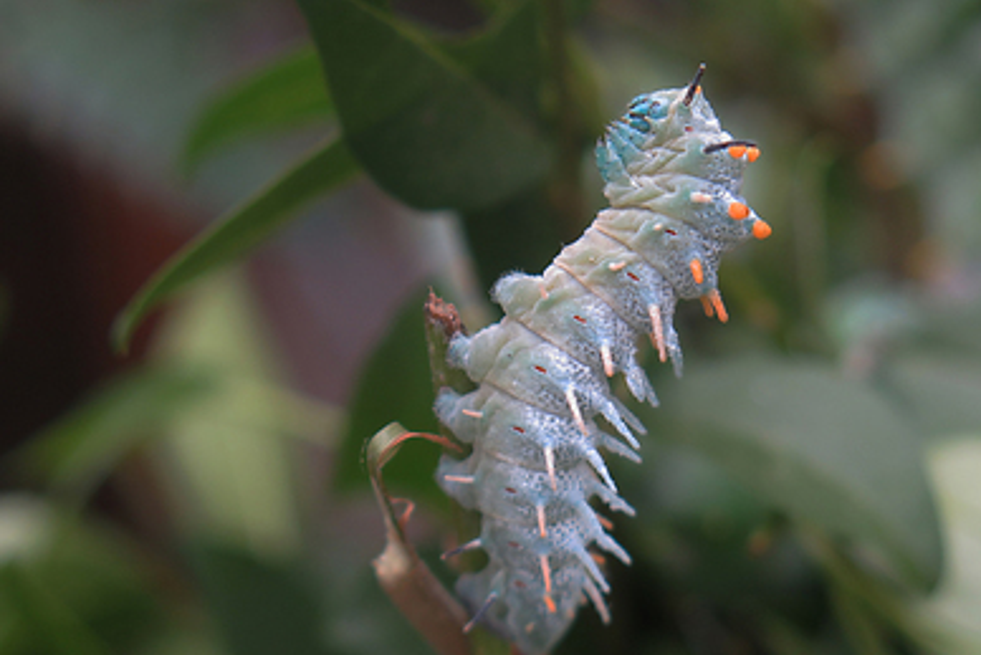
> What is the distance between the camera and the large green leaf located at column 815, row 453? Measure in millimeters. A rough figure will do.
185
